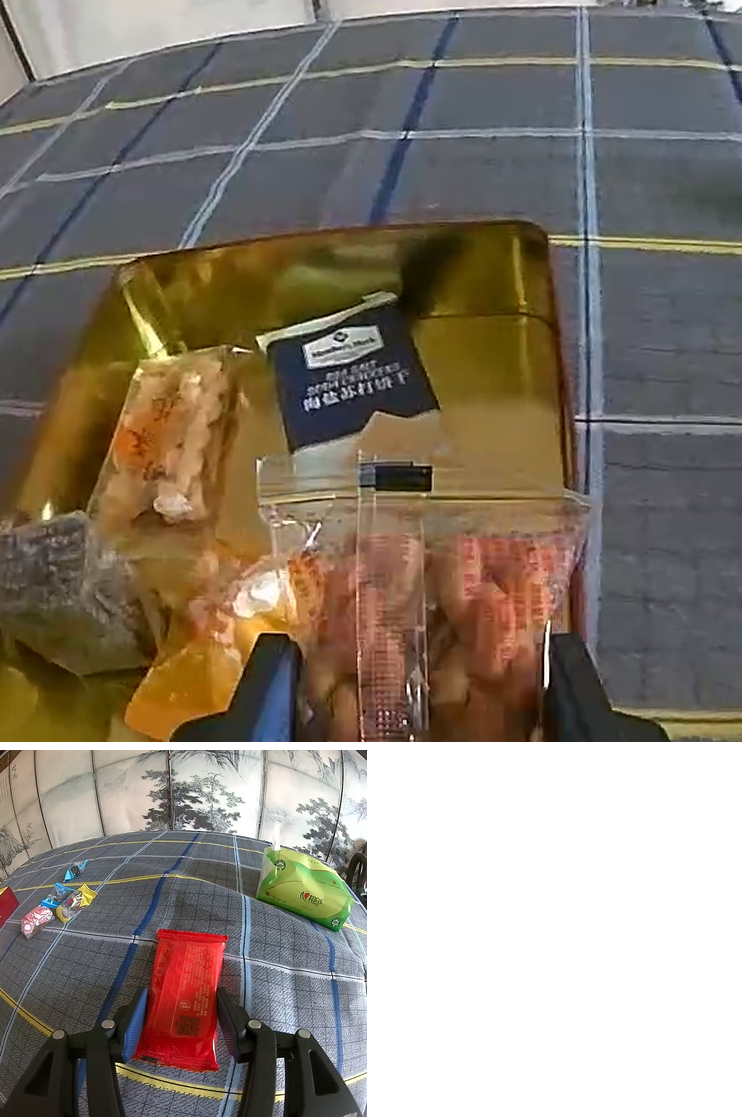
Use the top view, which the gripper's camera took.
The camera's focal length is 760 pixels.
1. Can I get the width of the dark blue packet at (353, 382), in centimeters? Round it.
5 centimeters or so.
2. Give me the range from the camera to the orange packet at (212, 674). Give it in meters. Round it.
I'd estimate 0.19 meters.
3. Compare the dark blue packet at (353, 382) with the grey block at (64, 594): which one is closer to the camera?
The grey block, it seems.
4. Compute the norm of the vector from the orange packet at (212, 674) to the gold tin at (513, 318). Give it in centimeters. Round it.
I get 18 centimeters.
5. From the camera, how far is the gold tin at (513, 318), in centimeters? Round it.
I'd say 29 centimeters.
